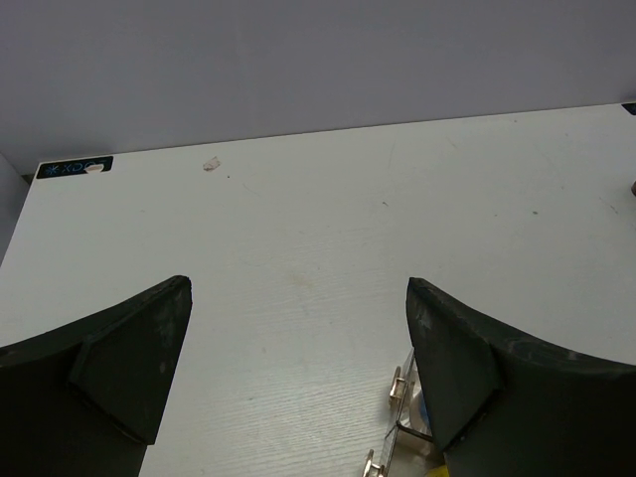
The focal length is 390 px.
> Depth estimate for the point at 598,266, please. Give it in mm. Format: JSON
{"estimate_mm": 480}
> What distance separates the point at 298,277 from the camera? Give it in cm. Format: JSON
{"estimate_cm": 47.4}
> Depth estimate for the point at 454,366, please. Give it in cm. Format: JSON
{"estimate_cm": 9.5}
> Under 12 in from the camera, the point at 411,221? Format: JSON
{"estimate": false}
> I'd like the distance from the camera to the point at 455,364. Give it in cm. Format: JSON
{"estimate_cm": 9.5}
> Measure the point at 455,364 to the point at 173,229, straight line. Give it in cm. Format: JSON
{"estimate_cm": 48.3}
